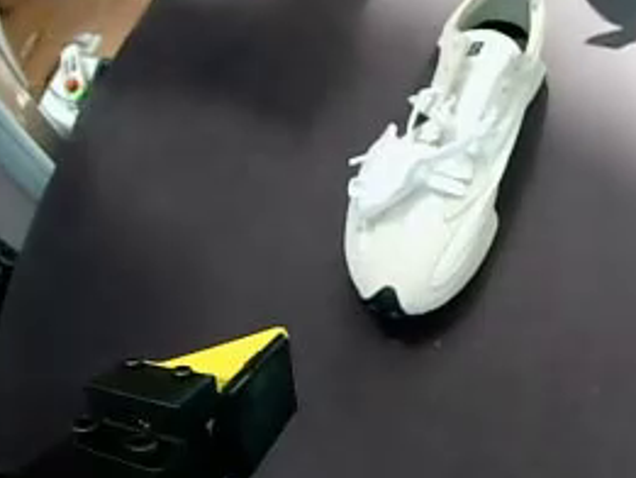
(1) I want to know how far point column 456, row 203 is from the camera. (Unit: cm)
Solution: roughly 32.7 cm
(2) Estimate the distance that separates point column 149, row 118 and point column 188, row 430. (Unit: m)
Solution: roughly 0.426 m
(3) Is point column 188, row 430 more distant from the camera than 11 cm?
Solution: no
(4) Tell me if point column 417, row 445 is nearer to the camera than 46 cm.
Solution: yes
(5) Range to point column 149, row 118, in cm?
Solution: roughly 46.0 cm
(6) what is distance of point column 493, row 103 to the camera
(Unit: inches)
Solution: roughly 12.9 in
